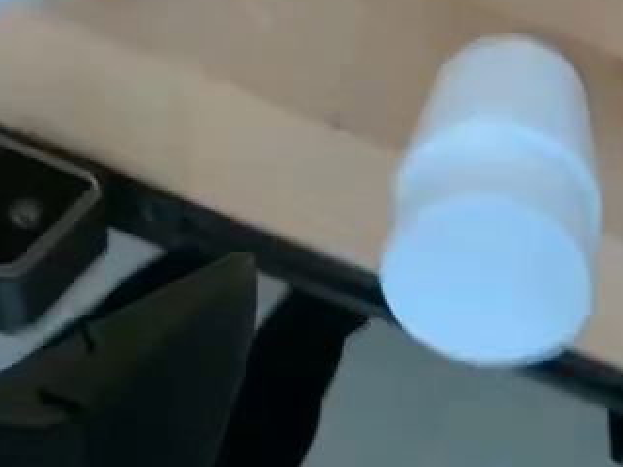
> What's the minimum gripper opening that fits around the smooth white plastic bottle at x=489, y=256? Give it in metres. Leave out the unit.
0.038
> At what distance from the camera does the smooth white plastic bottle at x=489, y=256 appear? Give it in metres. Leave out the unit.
0.107
